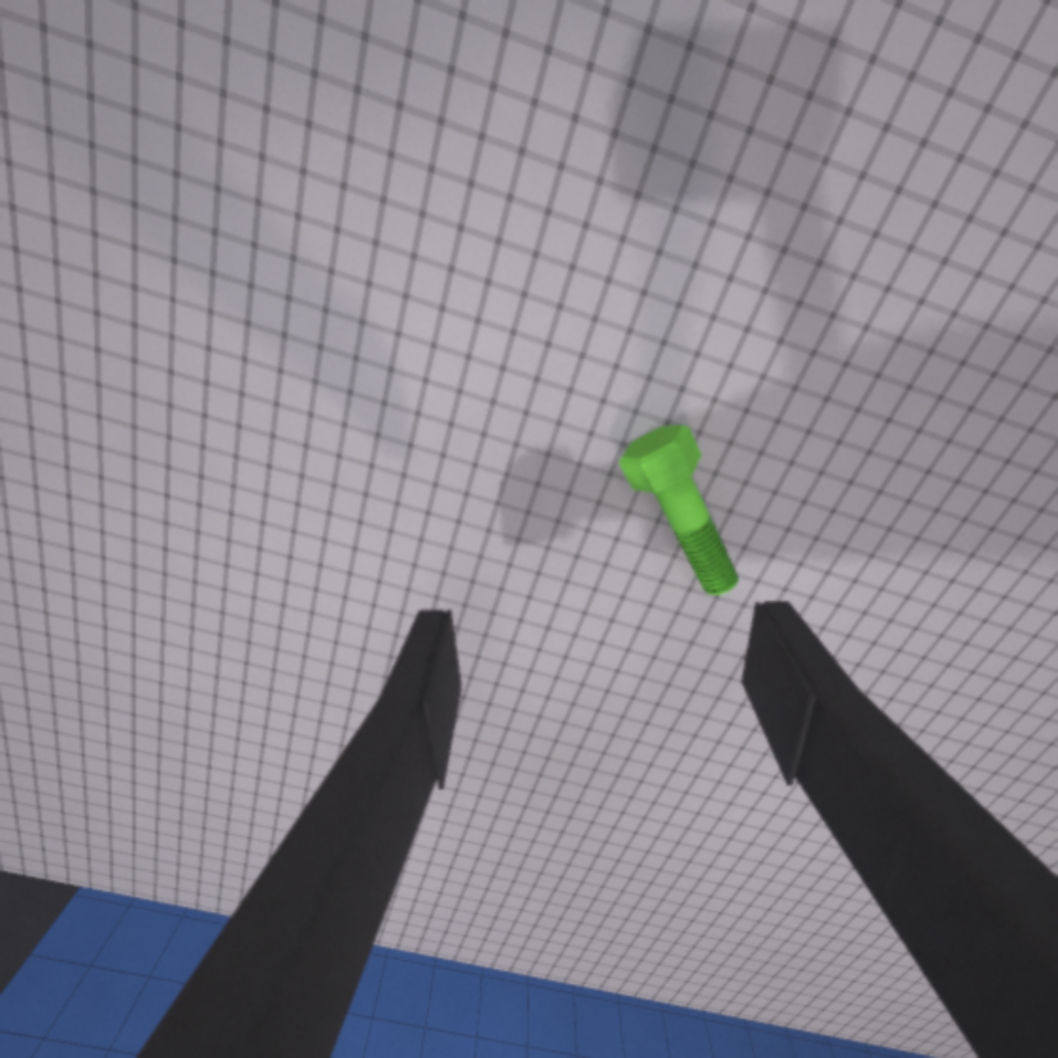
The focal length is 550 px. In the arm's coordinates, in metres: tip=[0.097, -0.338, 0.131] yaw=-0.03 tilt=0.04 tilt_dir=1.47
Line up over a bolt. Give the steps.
Bolt: at (681, 501)
Going straight down, the gripper lands at: (582, 527)
Error right in the picture ≈ 0.028 m
Error up in the picture ≈ 0.014 m
Picture right, in the arm's axes = (cos(yaw), sin(yaw)) = (cos(-0.03), sin(-0.03)) = (1.000, -0.030)
Picture up, in the arm's axes = (-sin(yaw), cos(yaw)) = (0.030, 1.000)
Move = error right · picture right + error up · picture up = 0.028 · (1.000, -0.030) + 0.014 · (0.030, 1.000) = (0.028, 0.013) m
Goal = tip + move = (0.097, -0.338) + (0.028, 0.013) = (0.125, -0.325) m
Distance to move = √(0.028² + 0.013²) = 0.031 m
Lined up before the move (within 0.02 m)? 0.031 ≥ 0.02, so no
